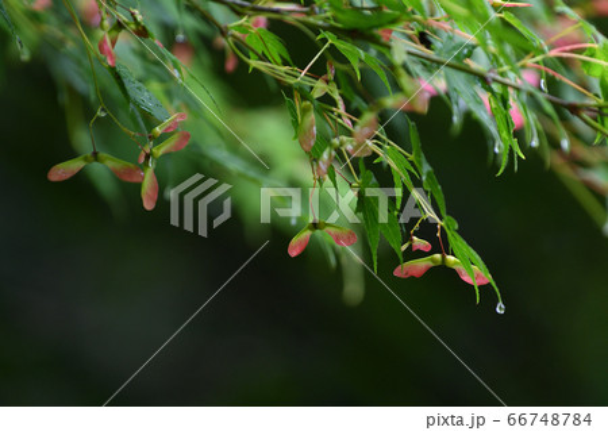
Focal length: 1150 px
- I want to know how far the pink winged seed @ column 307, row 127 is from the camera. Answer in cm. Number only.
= 39.1
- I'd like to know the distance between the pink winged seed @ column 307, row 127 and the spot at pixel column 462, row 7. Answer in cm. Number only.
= 6.7
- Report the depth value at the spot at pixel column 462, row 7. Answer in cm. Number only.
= 36.2
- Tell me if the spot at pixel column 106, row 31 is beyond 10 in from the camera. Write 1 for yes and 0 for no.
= 1
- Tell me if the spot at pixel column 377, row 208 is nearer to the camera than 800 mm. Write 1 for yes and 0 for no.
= 1
